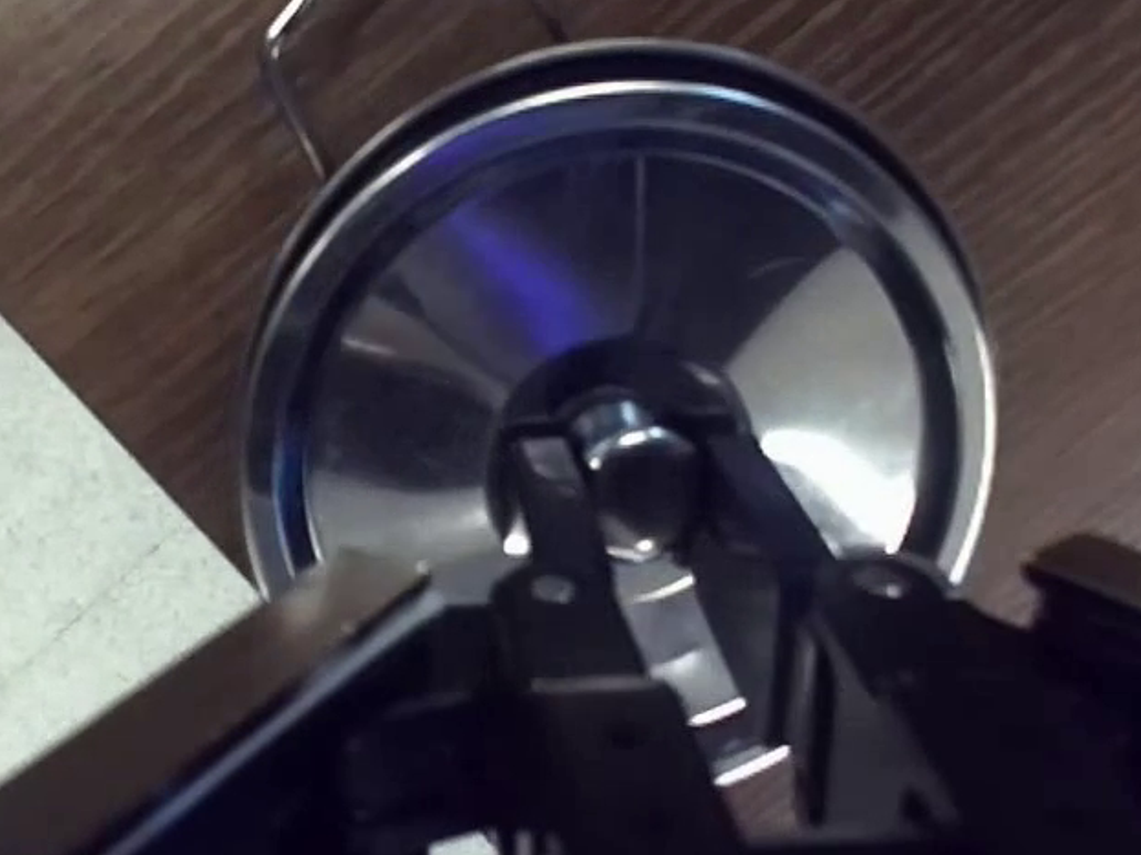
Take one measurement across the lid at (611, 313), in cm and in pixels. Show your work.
True size ≈ 9.6 cm
Edges: (263, 323), (977, 304)
Apparent size = √((977 − 263)² + (323 − 304)²) = 714 px
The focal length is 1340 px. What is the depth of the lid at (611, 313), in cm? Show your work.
Distance = focal length × true size / apparent size = 1340 × 9.6 / 714 = 18.0 cm
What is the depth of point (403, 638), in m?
0.117
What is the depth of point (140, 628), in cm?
97.8
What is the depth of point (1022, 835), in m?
0.087
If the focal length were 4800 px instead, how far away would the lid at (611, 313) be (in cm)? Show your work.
Distance = focal length × true size / apparent size = 4800 × 9.6 / 714 = 64.5 cm
